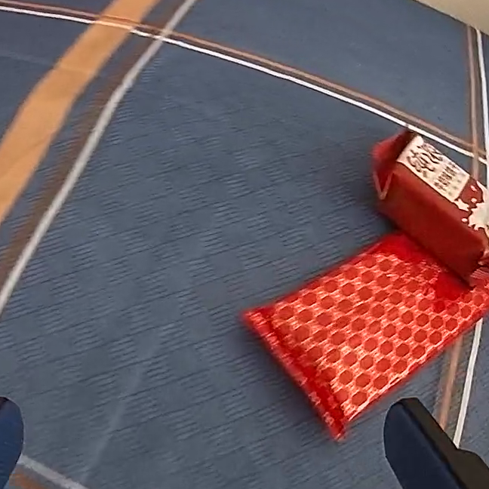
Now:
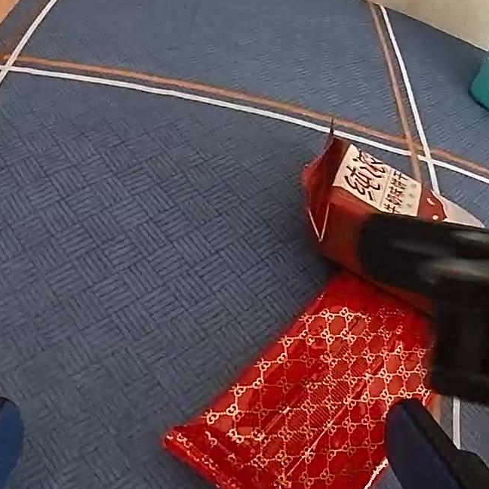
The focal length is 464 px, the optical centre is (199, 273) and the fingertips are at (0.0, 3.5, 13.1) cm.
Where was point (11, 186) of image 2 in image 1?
[159, 125]
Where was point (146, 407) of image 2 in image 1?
[236, 294]
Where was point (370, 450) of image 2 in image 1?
[393, 361]
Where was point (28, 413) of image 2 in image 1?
[148, 283]
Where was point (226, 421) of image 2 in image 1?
[288, 311]
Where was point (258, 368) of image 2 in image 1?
[320, 281]
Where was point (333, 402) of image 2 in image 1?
[370, 317]
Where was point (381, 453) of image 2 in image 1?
[401, 367]
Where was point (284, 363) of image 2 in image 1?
[339, 282]
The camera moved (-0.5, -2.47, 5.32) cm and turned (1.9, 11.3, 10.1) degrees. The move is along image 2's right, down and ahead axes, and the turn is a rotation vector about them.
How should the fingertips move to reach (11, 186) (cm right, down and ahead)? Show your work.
Same point in image 1: (159, 125)
Lens distortion: significant, but it mostly cancels in the depth
Without the rotation = (159, 125) rotated by (-1.9, -11.3, -10.1) degrees = (40, 154)
Shift in y = 154 - 186 = -32 px
Pixels from centre = 154 - 273 = -119 px
Depth = (focal length · move down - pixels from centre · move ahead) / shift = (464 · (-2.47) - (-119) · 5.32) / (-32) = (-1146.08 - (-633.08)) / (-32) = -513 / (-32) = 16.0 cm
Right of the camera ≈ -7.0 cm
Down from the camera ≈ -3.3 cm
Offset = (right, down, depth) - fingertips = (-7.0, -3.3, 16.0) - (0.0, 3.5, 13.1) = (-7.0, -6.8, 2.9) cm
Is that point where the fingertips would close? no
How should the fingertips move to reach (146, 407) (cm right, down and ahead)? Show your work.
Same point in image 1: (236, 294)
Lens distortion: small
Without the rotation = (236, 294) rotated by (-1.9, -11.3, -10.1) degrees = (149, 311)
Shift in y = 311 - 407 = -96 px
Pixels from centre = 311 - 273 = 38 px
Depth = (focal length · move down - pixels from centre · move ahead) / shift = (464 · (-2.47) - 38 · 5.32) / (-96) = (-1146.08 - 202.16) / (-96) = -1348.24 / (-96) = 14.0 cm
Right of the camera ≈ -1.7 cm
Down from the camera ≈ 4.2 cm
Offset = (right, down, depth) - fingertips = (-1.7, 4.2, 14.0) - (0.0, 3.5, 13.1) = (-1.7, 0.7, 0.9) cm
Is that point where the fingertips would close? maybe
